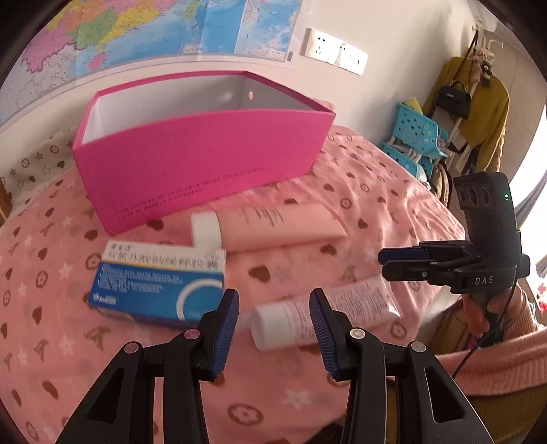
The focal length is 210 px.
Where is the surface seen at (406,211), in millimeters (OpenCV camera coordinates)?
(213, -46, 291)

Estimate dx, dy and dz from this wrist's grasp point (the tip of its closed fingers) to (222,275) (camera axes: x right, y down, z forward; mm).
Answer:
(-38, -9, 19)

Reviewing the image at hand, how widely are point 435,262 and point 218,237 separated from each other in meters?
0.187

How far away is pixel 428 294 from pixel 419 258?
62 millimetres

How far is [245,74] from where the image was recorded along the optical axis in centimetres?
32.2

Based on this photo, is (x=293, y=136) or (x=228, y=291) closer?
(x=228, y=291)

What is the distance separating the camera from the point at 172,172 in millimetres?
169

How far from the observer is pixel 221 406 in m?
0.108

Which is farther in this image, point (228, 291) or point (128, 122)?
point (128, 122)

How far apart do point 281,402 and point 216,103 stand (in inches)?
18.57

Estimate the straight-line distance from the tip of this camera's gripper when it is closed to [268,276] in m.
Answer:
0.056

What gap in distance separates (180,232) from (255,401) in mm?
166

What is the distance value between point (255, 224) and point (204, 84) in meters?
0.323

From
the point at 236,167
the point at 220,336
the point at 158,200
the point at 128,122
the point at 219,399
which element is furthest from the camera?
the point at 128,122

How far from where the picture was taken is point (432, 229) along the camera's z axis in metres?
0.303

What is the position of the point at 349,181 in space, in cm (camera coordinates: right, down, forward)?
(12.3, -9.7, 32.3)

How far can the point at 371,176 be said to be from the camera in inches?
13.99

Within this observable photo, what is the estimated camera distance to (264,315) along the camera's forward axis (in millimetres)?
131

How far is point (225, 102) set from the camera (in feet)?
1.175

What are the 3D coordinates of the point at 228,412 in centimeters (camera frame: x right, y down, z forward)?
(-3.2, 11.8, 10.5)

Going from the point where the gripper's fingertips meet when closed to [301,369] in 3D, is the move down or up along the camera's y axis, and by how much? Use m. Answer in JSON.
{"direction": "down", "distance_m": 0.063}

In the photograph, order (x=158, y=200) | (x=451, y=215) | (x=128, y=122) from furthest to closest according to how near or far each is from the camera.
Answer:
1. (x=451, y=215)
2. (x=128, y=122)
3. (x=158, y=200)

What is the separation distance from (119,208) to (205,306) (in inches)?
4.98

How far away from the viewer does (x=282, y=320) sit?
5.20 inches

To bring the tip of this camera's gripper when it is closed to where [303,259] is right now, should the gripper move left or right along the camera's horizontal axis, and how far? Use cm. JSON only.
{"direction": "right", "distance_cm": 2.8}

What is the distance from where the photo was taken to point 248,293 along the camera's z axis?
0.172 metres

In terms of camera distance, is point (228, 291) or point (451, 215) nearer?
point (228, 291)
